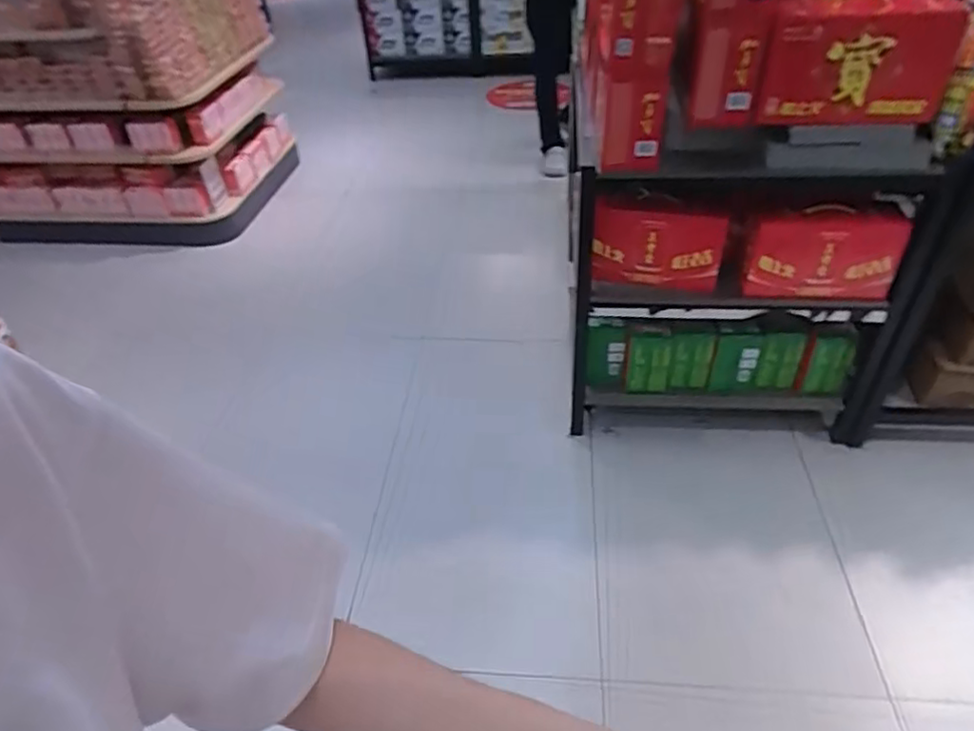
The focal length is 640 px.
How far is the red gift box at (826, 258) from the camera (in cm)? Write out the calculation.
Opposite edges: (744, 248), (904, 252)
Real span ~ 36.0 cm
Span in the image = sqrt((904 - 744)**2 + (252 - 248)**2) = 160 px
Distance from the camera = focal length * real span / span in the image = 640 * 36.0 / 160 = 144.0 cm
